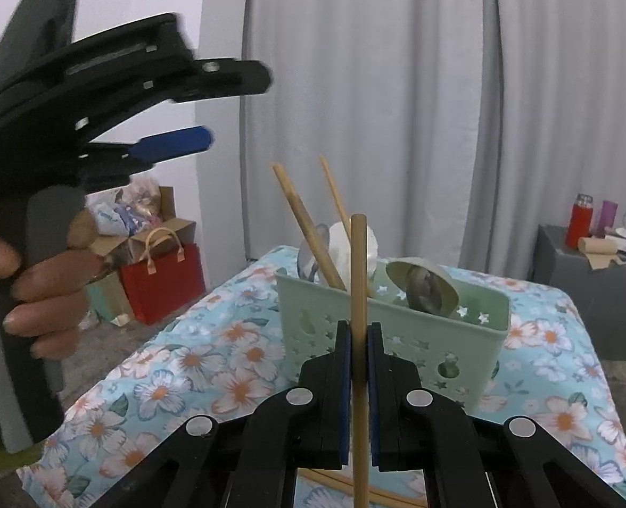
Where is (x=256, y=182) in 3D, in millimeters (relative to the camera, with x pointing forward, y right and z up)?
(1597, -285, 354)

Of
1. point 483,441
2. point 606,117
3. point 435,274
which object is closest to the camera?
point 483,441

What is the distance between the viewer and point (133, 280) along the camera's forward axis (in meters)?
1.197

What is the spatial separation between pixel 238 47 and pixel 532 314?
5.086 feet

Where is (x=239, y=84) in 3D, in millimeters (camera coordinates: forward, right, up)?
(136, -36, 78)

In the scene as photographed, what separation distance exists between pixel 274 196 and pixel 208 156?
384mm

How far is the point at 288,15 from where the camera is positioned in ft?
3.875

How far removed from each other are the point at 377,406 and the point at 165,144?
0.650ft

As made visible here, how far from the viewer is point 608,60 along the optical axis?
68.7 centimetres

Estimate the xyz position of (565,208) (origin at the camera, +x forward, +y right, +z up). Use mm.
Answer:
(1020, 1000, 187)

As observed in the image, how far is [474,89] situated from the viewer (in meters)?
0.911

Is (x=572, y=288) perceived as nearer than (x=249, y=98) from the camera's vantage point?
Yes

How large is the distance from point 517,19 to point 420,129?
1.913ft

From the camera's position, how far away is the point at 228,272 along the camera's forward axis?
1624 mm

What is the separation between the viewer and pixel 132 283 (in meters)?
1.209

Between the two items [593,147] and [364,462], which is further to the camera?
[593,147]

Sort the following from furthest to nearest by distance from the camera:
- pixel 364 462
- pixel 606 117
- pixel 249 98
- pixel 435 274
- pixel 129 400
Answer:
pixel 249 98 → pixel 606 117 → pixel 129 400 → pixel 435 274 → pixel 364 462

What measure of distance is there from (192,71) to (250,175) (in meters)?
1.546

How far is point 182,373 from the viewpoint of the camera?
1.070ft

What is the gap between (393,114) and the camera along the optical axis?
1153 mm

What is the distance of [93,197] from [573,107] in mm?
2132

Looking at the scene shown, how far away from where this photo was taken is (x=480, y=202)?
108.2 cm

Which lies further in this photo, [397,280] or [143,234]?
[143,234]
